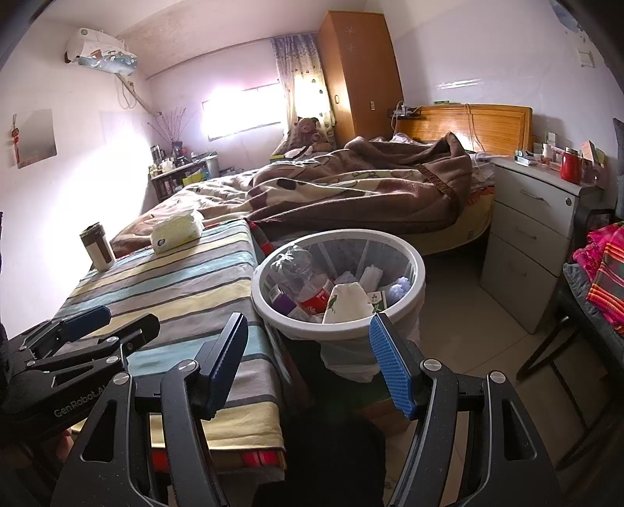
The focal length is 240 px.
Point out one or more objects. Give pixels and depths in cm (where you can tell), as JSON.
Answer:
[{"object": "brown-and-white tumbler", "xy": [98, 248]}, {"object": "soft tissue pack", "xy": [178, 230], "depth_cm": 53.3}, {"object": "white round trash bin", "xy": [273, 304]}, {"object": "red label", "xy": [314, 303], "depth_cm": 33.4}]

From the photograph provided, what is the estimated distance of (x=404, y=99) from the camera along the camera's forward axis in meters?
1.762

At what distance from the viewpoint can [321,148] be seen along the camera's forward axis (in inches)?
97.48

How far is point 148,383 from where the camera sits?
64 millimetres

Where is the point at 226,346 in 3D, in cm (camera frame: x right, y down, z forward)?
(-3.2, 3.5, 8.8)

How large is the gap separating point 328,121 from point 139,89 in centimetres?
232.4

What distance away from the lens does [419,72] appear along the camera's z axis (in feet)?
4.497

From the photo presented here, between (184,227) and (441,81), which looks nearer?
(184,227)

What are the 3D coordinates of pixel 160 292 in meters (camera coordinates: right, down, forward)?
(-0.256, 0.059, 0.363)

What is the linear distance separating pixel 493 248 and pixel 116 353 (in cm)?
108.3

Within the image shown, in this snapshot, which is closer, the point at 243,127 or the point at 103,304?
the point at 103,304

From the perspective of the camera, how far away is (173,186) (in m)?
2.323

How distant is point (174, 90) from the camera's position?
6.790 feet

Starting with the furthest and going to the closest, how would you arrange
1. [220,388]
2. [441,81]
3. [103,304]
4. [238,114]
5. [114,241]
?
[238,114] → [441,81] → [114,241] → [103,304] → [220,388]

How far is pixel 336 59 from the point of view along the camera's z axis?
1.657 m

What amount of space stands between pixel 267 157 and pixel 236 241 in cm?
250.3

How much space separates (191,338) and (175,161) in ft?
8.820

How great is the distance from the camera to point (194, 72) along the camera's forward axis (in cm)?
201.2
